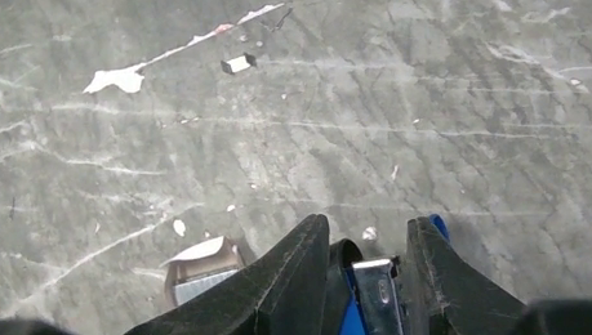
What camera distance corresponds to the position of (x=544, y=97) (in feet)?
0.733

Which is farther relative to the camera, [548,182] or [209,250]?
[209,250]

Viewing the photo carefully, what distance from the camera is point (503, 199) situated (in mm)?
228

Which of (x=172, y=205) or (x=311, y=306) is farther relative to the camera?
(x=172, y=205)

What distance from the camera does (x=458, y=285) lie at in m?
0.091

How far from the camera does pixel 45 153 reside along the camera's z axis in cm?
31.5

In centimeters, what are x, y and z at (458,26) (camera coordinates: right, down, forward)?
(7.2, -6.2, 23.8)

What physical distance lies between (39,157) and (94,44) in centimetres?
6.6

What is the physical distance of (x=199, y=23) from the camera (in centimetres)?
28.6

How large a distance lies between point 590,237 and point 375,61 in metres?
0.120

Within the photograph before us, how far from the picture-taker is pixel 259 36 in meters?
0.273

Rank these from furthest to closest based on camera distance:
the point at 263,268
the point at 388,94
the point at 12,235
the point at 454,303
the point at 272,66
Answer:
1. the point at 12,235
2. the point at 272,66
3. the point at 388,94
4. the point at 263,268
5. the point at 454,303

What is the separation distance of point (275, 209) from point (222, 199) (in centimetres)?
2.8

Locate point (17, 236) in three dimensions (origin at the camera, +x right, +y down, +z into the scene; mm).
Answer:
(-143, 36, 319)

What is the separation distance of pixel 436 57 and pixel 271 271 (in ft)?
0.547

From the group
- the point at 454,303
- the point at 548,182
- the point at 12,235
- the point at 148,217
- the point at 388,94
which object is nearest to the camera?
the point at 454,303

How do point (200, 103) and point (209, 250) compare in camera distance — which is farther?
point (200, 103)

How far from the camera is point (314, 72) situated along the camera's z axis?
0.861ft

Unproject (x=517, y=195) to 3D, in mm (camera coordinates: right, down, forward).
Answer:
(94, 12, 226)

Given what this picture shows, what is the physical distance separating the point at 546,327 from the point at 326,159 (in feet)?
0.743

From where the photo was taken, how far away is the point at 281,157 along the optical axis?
0.266m

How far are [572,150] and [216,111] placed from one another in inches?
6.51

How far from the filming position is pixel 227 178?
0.276m
